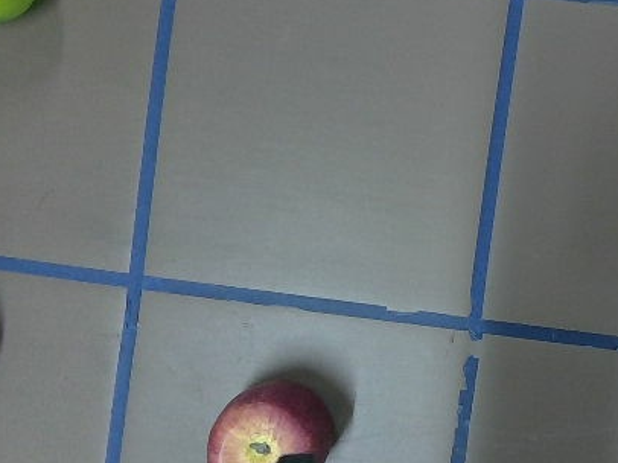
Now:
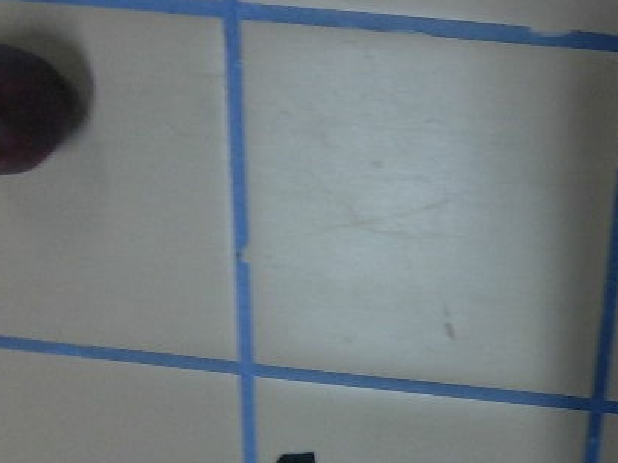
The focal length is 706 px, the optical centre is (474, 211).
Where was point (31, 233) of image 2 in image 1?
out of view
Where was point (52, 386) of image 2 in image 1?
out of view
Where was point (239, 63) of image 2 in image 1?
[135, 325]
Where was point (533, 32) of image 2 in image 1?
[387, 311]
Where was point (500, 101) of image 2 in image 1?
[357, 366]
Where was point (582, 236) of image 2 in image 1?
out of view
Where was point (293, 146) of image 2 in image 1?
[172, 399]
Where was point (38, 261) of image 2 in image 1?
out of view
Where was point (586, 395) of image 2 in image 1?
out of view
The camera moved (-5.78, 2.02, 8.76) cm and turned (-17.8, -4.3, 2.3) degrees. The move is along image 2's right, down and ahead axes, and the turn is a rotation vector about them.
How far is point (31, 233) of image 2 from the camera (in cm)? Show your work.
Match in image 1: out of view, so can't triangulate
Estimated depth ≈ 46.6 cm
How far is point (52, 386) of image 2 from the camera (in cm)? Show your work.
Match in image 1: out of view, so can't triangulate
Estimated depth ≈ 50.1 cm
